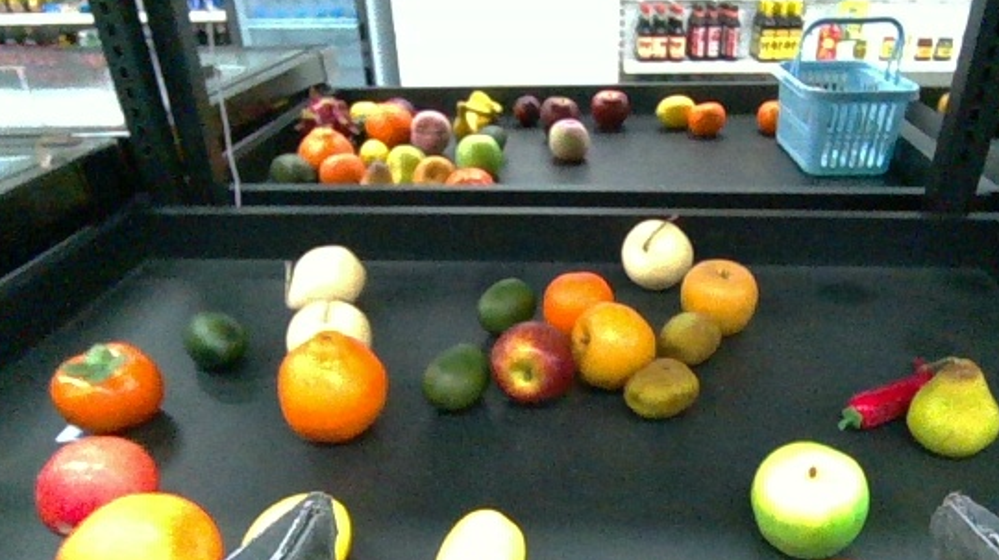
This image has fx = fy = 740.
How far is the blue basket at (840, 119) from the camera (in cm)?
136.1
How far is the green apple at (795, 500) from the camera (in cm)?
54.2
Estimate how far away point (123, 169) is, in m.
1.01
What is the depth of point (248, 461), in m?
0.70
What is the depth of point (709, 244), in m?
1.03
